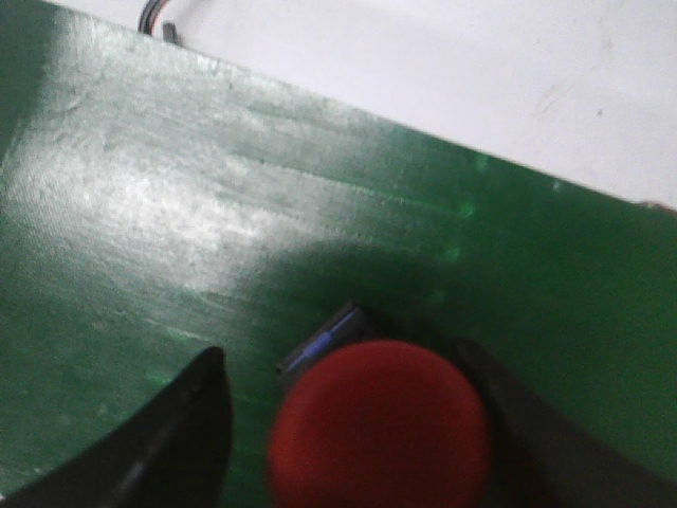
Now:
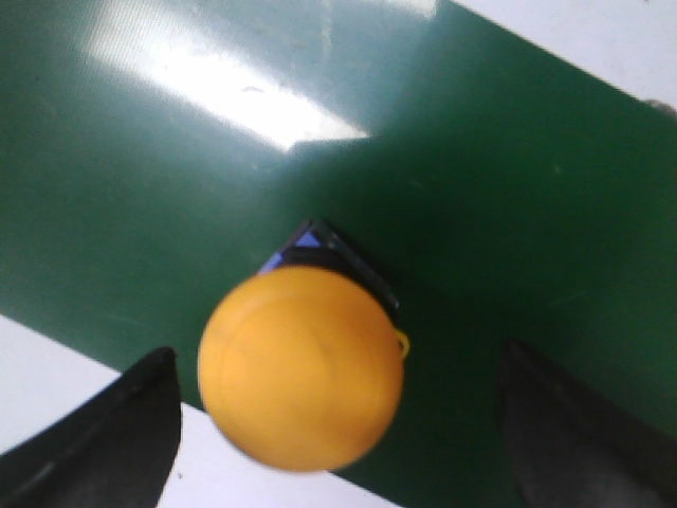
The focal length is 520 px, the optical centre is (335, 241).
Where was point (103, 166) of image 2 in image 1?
[131, 327]
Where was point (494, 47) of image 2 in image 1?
[503, 168]
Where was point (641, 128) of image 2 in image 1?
[649, 225]
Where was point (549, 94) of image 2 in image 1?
[561, 204]
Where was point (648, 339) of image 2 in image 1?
out of view
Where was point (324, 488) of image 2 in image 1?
out of view
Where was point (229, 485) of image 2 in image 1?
out of view
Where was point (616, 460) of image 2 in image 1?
on the gripper
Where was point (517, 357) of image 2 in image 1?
on the gripper
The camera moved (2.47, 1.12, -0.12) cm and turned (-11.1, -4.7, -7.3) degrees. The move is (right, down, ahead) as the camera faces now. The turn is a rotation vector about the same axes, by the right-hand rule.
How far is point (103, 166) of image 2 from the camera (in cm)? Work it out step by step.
In image 1: (131, 327)
Lens distortion: small
Corrected for the turn = (131, 327) rotated by (11.1, 4.7, 7.3) degrees = (178, 202)
Shift in x = 178 - 103 = 75 px
Pixels from centre = 178 - 335 = -157 px
Depth = (focal length * move right - pixels from centre * move ahead) / shift = (520 * 2.47 - (-157) * (-0.12)) / 75 = (1284.4 - 18.84) / 75 = 1265.56 / 75 = 16.9 cm
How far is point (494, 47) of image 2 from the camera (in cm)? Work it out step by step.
In image 1: (503, 168)
Lens distortion: small
Corrected for the turn = (503, 168) rotated by (11.1, 4.7, 7.3) degrees = (576, 84)
Shift in x = 576 - 494 = 82 px
Pixels from centre = 576 - 335 = 241 px
Depth = (focal length * move right - pixels from centre * move ahead) / shift = (520 * 2.47 - 241 * (-0.12)) / 82 = (1284.4 - (-28.92)) / 82 = 1313.32 / 82 = 16.0 cm
